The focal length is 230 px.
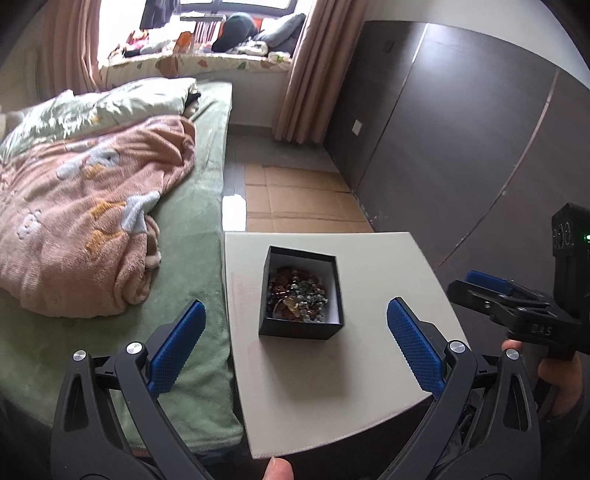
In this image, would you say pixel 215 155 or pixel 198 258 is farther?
pixel 215 155

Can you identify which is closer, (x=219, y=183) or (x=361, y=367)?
(x=361, y=367)

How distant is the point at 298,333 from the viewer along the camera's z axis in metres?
0.287

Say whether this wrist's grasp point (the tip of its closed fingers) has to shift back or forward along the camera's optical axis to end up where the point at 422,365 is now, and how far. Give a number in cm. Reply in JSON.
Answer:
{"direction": "back", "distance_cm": 6.0}

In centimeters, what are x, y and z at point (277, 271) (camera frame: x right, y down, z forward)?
(-2.7, 5.3, 34.6)

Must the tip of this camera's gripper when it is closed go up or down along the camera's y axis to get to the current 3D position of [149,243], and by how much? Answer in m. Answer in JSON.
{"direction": "up", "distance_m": 0.024}

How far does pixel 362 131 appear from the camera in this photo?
1305 millimetres

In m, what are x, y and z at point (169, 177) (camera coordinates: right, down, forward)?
(-0.283, -0.133, 0.443)

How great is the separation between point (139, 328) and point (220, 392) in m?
0.142

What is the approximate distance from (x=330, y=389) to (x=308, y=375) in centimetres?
3.8

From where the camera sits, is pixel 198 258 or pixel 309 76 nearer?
pixel 198 258

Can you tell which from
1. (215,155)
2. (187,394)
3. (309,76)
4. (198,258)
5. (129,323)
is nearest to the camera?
(187,394)

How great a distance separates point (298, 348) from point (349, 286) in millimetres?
150

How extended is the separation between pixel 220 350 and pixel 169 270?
0.498 feet

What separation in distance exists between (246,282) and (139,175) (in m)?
0.301

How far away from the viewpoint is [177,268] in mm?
329

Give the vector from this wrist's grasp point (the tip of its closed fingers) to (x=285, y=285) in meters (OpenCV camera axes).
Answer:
(-0.013, 0.036, 0.196)

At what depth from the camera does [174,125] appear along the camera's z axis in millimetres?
523

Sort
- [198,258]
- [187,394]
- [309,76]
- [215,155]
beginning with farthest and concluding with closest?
[309,76] → [215,155] → [198,258] → [187,394]

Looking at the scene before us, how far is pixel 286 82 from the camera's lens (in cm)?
136.0

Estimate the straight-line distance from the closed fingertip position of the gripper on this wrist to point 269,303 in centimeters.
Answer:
18.6

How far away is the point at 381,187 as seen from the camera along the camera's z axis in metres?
1.169

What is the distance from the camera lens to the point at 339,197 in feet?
4.547

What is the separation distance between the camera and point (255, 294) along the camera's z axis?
1.096 ft

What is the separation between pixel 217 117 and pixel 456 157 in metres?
0.968

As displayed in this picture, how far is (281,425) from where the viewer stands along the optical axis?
0.208 meters

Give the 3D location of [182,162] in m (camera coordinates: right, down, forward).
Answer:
(-0.282, -0.185, 0.497)
